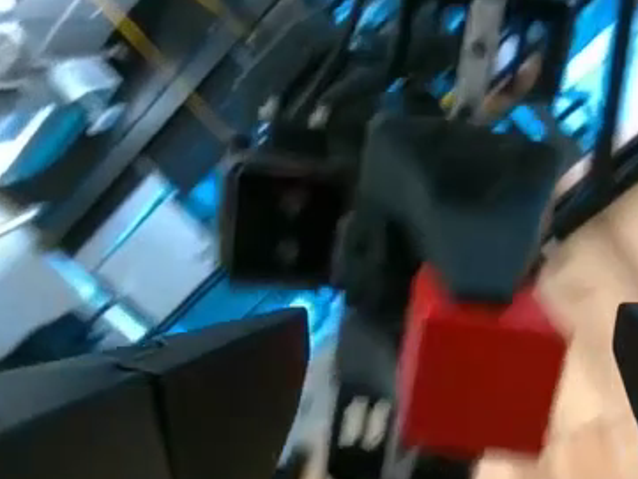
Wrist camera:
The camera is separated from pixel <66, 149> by 15.7 ft.
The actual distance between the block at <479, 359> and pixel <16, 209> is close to 17.9 ft.
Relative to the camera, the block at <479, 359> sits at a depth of 0.4 ft.
